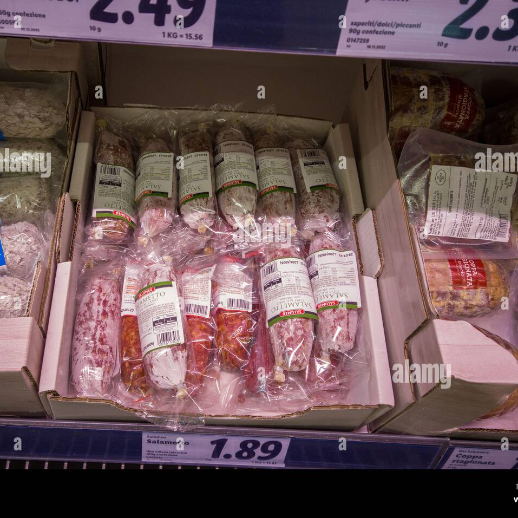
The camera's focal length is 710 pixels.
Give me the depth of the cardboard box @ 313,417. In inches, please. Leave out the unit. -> 23.4
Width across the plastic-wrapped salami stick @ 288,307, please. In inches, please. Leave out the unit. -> 1.7
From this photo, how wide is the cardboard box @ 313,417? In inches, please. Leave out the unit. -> 11.3
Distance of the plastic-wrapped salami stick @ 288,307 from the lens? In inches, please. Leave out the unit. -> 24.6
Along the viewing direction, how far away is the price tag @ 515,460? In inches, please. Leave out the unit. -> 25.0
